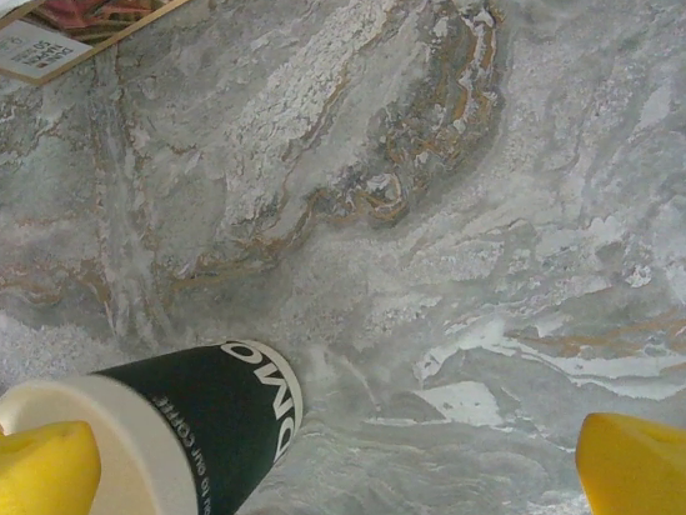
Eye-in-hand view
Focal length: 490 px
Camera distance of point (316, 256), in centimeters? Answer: ~23.9 centimeters
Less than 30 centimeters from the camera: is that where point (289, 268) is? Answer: Yep
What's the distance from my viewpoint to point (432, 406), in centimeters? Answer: ~22.2 centimeters
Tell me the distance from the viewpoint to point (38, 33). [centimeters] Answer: ~24.8 centimeters
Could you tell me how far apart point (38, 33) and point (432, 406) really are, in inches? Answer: ~10.7 inches
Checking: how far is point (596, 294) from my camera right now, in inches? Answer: ~7.7 inches
